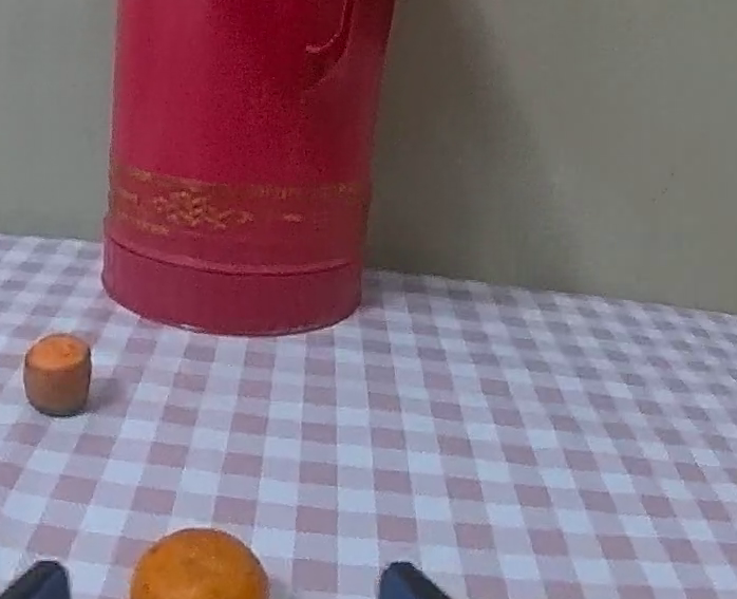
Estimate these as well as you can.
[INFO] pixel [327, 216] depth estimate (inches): 16.0
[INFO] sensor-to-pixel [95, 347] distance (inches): 14.6
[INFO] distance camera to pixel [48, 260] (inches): 18.2
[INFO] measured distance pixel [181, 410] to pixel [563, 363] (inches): 8.5
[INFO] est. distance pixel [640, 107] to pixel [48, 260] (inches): 16.1
